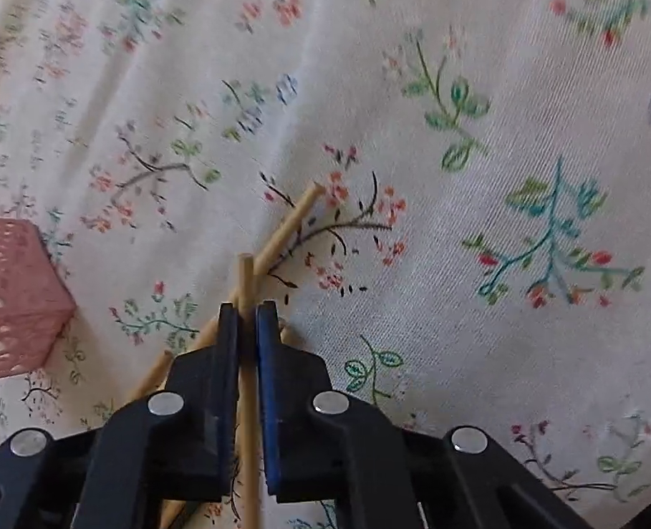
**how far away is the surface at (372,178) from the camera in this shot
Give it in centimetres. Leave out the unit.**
13.6

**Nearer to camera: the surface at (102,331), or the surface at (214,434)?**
surface at (214,434)

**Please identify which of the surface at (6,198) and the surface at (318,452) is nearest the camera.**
surface at (318,452)

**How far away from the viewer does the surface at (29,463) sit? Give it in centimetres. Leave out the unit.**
5.3

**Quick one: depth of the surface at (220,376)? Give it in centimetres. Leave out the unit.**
8.8

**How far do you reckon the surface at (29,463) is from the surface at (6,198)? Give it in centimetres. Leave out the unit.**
24.2

